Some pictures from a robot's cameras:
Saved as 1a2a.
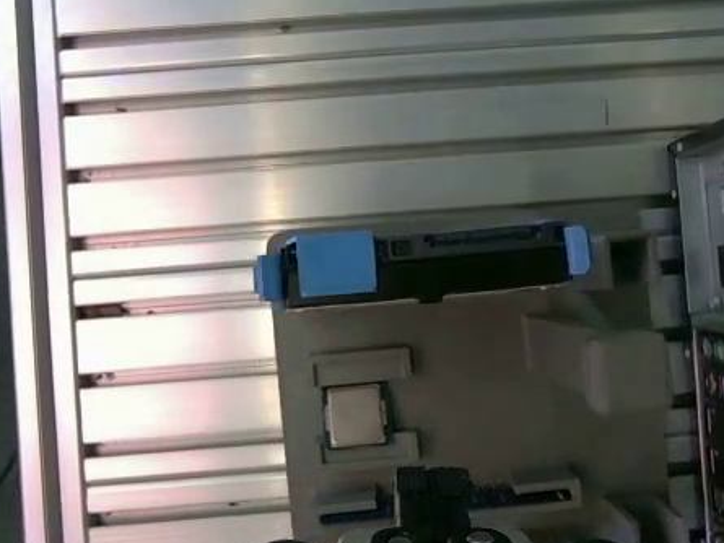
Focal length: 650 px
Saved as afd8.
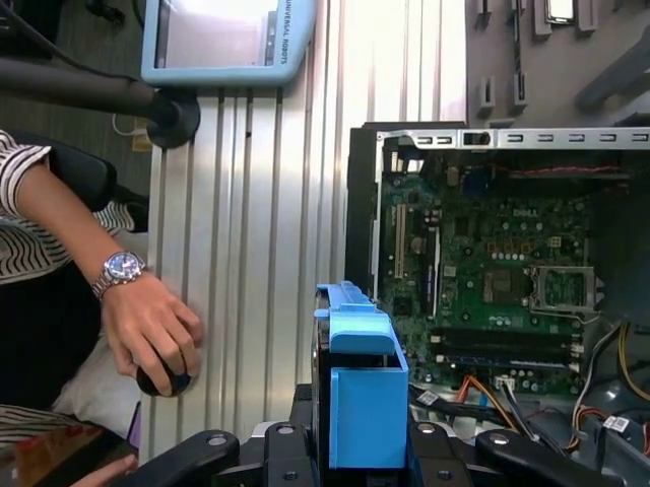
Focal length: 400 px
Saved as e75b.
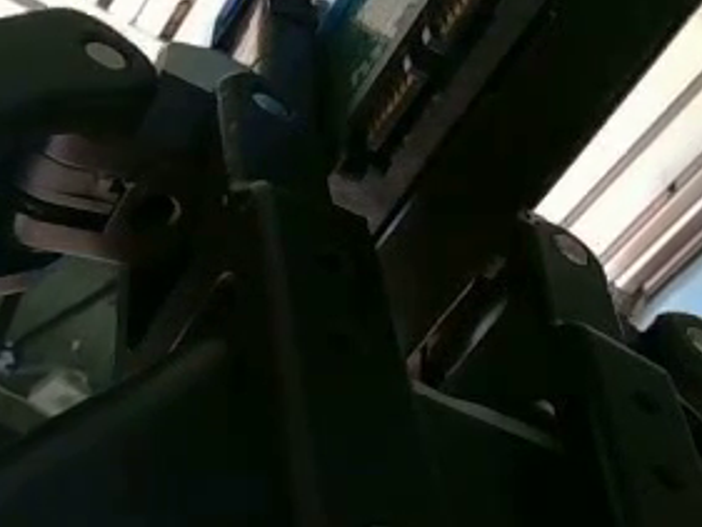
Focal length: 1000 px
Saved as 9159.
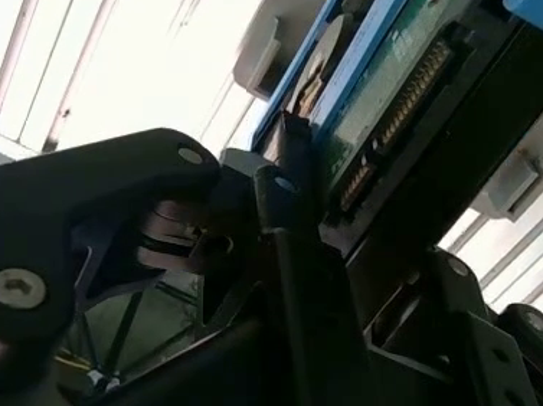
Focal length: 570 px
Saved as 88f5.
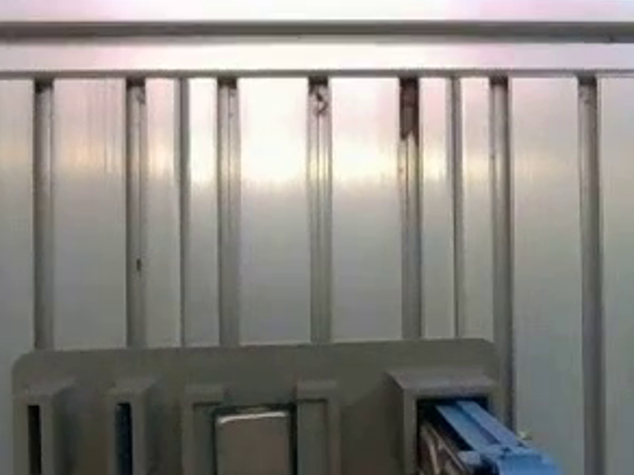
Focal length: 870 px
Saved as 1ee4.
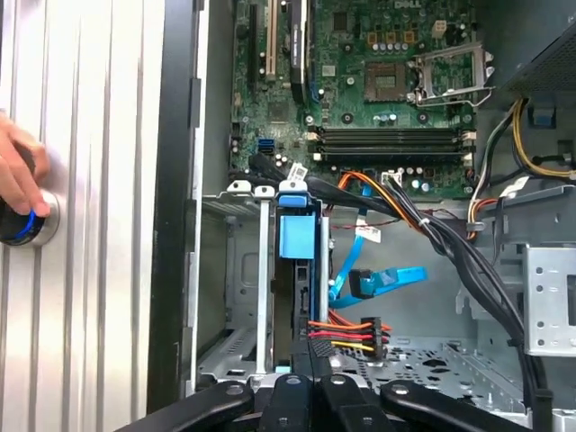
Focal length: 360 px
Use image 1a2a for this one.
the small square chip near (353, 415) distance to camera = 0.36 metres
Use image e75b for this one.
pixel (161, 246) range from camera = 0.11 metres
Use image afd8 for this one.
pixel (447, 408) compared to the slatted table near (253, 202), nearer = Pixel (447, 408)
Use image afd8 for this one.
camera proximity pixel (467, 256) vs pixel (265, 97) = Pixel (467, 256)
